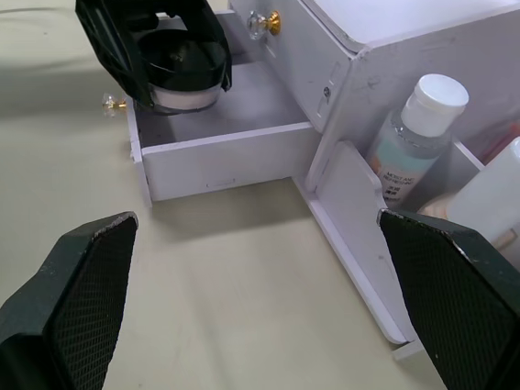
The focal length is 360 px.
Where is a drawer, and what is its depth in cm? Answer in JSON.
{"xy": [304, 54], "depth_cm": 20.6}
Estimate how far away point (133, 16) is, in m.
0.228
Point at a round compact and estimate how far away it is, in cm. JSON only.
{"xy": [184, 63], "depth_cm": 23.7}
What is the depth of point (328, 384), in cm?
18.6
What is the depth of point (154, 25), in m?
0.242
